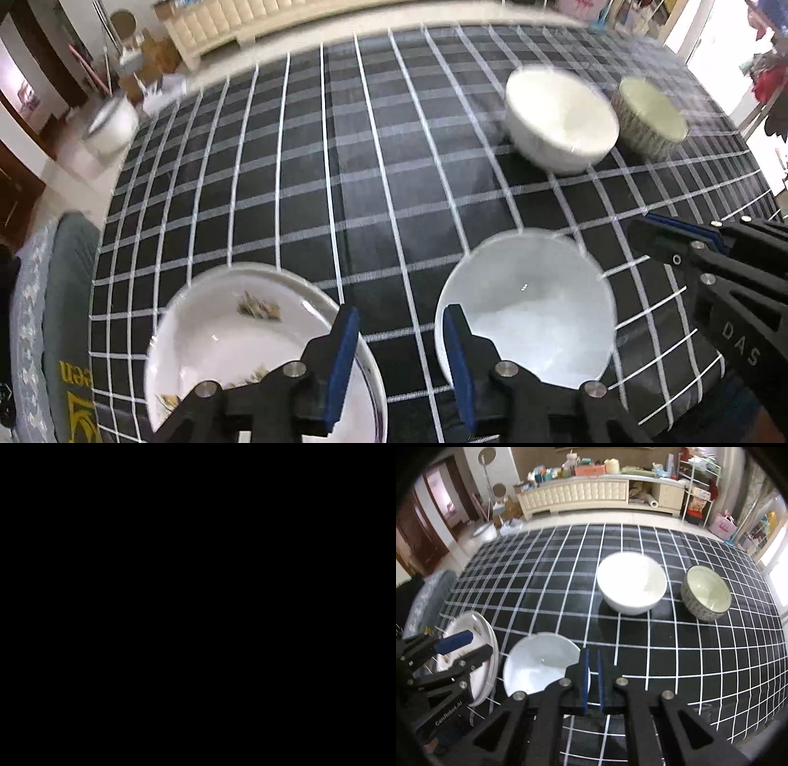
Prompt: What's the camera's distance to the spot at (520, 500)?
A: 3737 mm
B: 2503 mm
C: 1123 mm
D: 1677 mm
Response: C

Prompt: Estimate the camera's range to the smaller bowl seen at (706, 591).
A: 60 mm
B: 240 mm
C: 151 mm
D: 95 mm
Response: B

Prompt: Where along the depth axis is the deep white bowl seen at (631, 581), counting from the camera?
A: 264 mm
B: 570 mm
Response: A

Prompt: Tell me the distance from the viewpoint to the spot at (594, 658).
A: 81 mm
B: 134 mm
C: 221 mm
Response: C

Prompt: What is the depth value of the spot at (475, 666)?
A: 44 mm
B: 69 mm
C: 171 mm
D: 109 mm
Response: D

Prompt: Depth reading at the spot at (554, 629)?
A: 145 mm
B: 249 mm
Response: B

